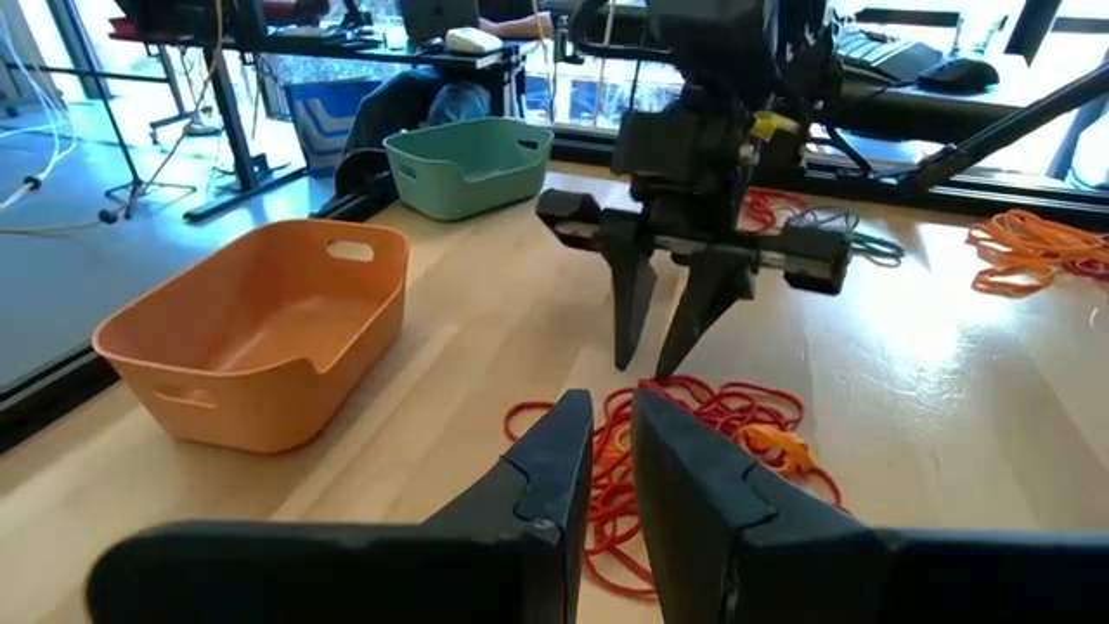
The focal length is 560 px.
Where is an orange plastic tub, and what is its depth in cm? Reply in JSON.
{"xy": [245, 347], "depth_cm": 33.6}
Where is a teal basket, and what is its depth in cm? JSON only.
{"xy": [491, 146], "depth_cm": 61.6}
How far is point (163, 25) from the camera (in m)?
1.88
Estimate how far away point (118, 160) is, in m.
2.95
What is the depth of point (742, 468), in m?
0.07
